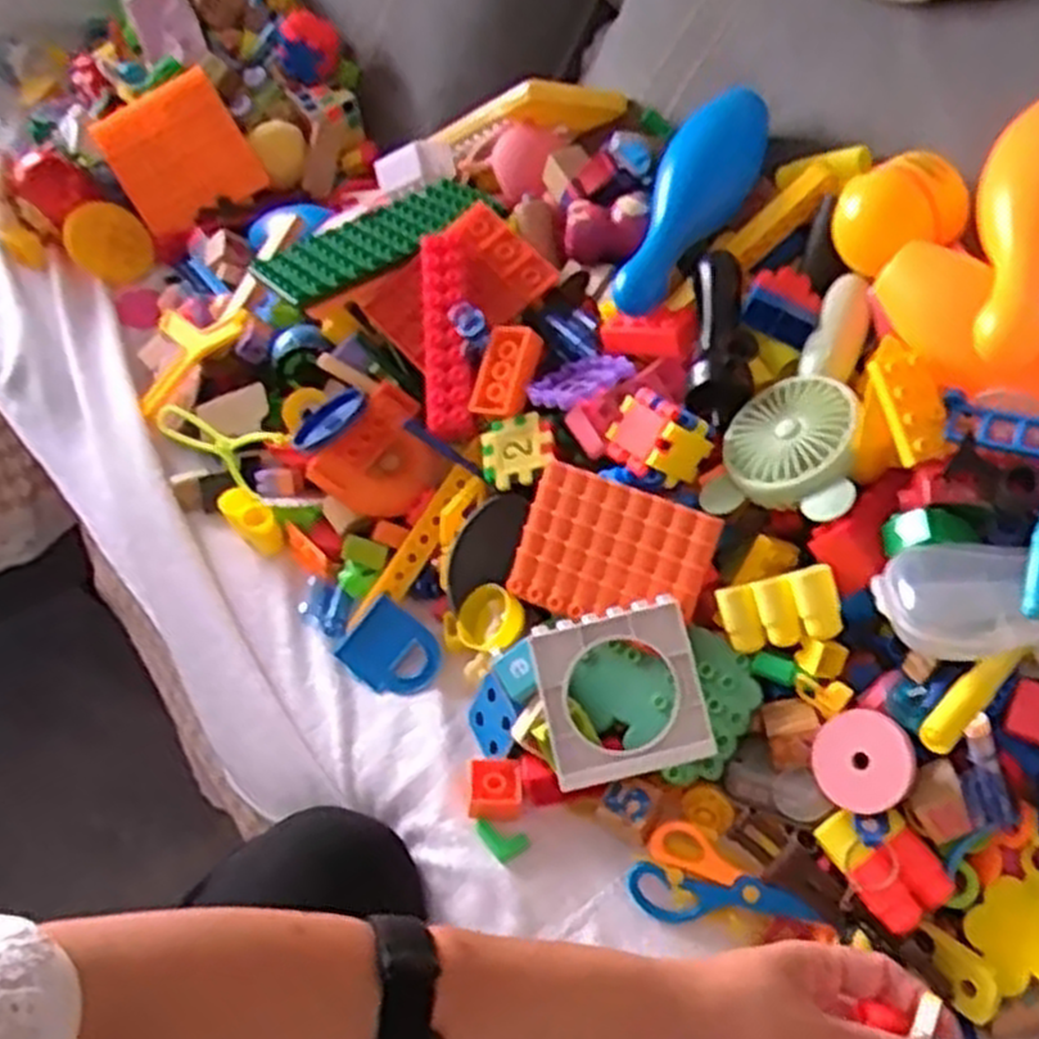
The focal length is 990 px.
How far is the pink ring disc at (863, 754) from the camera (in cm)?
55.3
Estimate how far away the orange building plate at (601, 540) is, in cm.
63.0
